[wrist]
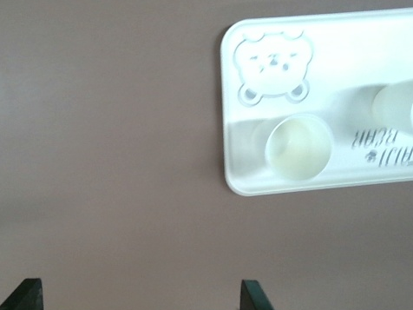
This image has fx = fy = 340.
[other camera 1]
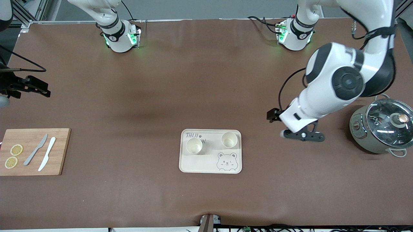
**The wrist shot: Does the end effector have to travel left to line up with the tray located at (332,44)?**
No.

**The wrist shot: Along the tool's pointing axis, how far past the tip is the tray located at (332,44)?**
28.0 cm.

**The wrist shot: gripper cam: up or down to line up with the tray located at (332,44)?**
Up.

